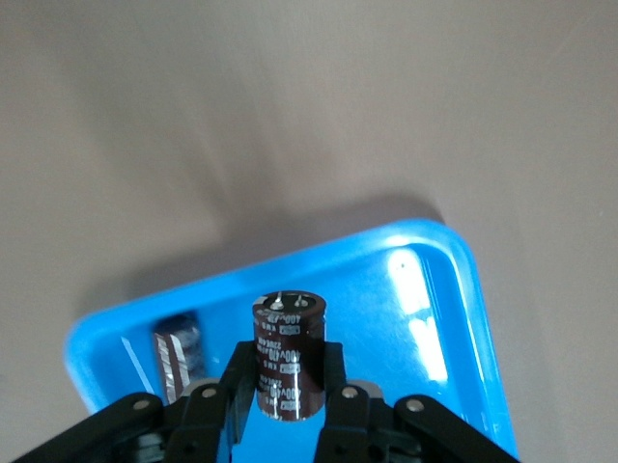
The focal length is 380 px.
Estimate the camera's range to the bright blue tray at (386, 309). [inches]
Roughly 9.9in from the viewpoint.
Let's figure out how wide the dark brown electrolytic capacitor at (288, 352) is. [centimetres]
About 2.7cm.
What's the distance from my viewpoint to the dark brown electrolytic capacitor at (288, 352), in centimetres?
Roughly 14.4cm.
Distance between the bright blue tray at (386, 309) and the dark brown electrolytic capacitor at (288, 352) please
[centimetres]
roughly 12.4cm
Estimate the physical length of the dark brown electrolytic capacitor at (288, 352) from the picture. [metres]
Maybe 0.052m.
